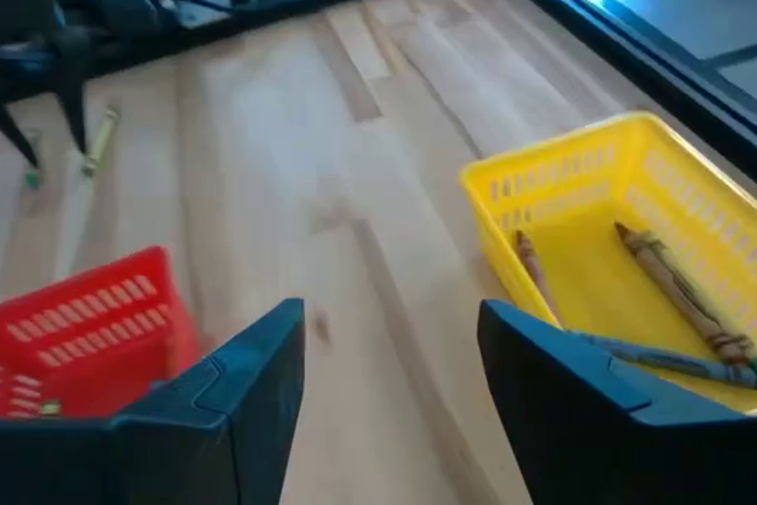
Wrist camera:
Q1. Compared with panning right, does panning the camera left carry more or less chance of the red basket at pixel column 73, row 345 blocking the middle of the view?
(A) more (B) less
A1. (A)

Q2. From the camera's perspective, should a hand pushing the crayon at pixel column 726, row 339 sideways toward the gripper start on its right or left side?
(A) right (B) left
A2. (A)

Q3. If this photo were cropped to just its left half, would most of the crayon at pixel column 726, row 339 survive the crop?
(A) no (B) yes
A3. (A)

